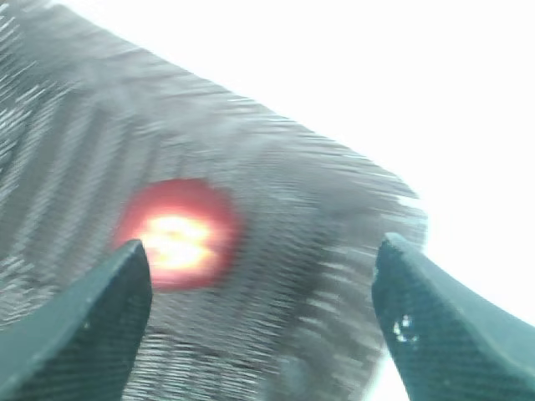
whats the distance gripper tips -> the apple at (x=178, y=234)
Tell me briefly.
I'd put it at 9.8 centimetres.
